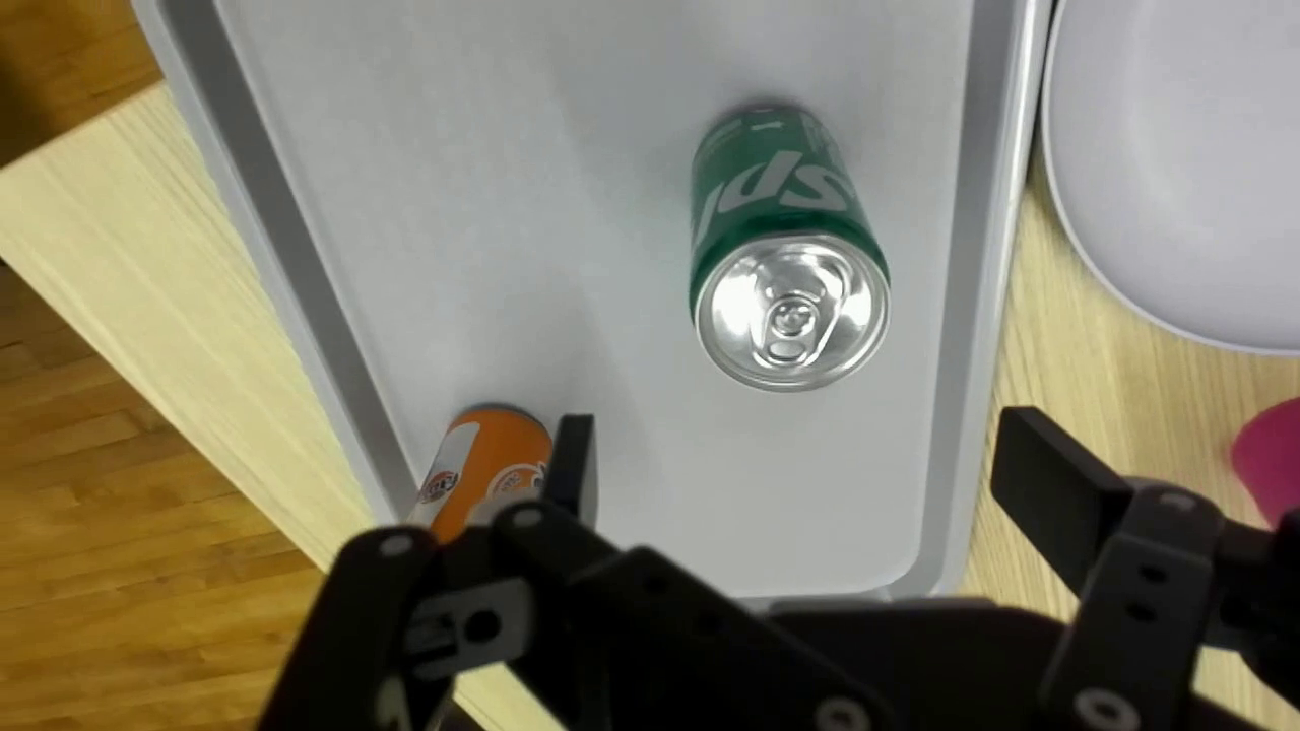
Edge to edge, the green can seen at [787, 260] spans 5.1 centimeters.
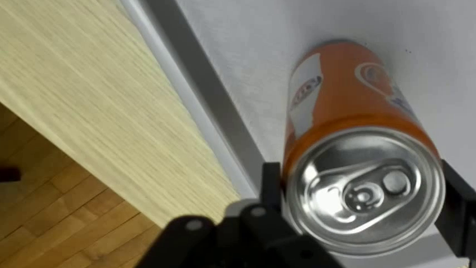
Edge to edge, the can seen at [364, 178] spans 5.1 centimeters.
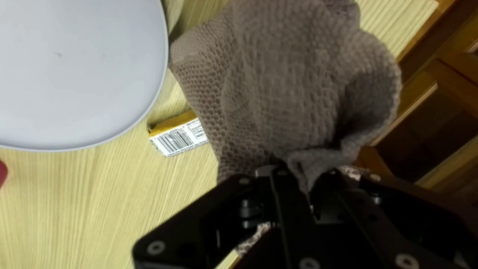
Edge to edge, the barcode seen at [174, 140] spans 3.1 centimeters.
